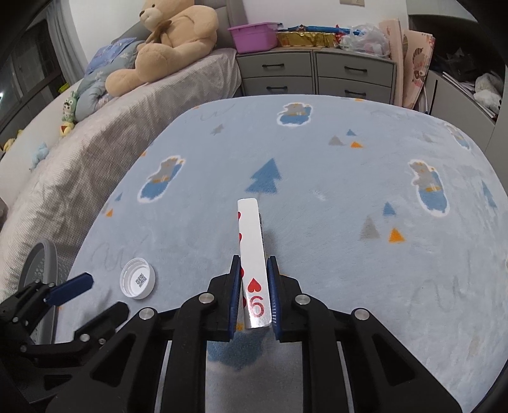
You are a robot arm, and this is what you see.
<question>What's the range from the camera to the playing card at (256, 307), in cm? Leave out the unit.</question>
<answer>9.0</answer>
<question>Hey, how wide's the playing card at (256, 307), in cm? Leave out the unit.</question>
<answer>1.3</answer>
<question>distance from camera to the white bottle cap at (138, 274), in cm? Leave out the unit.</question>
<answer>16.3</answer>
